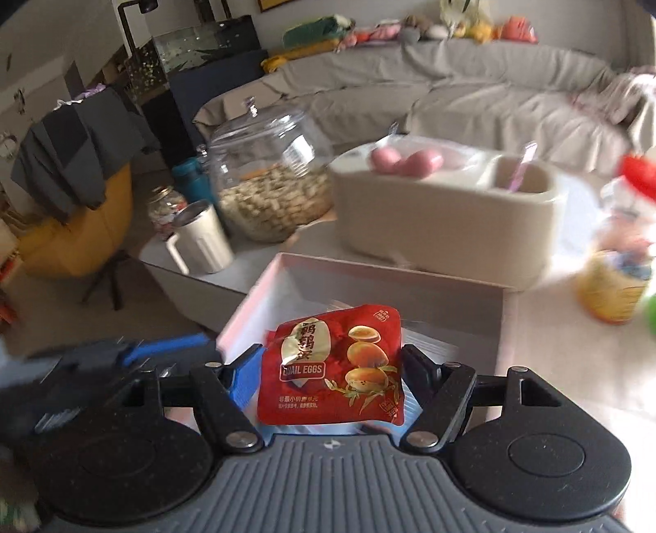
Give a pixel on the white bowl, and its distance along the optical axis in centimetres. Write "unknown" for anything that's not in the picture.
unknown
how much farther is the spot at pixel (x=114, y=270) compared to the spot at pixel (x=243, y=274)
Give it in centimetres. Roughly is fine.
85 cm
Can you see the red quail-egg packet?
Yes
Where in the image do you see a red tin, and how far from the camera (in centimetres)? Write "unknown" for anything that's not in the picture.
unknown
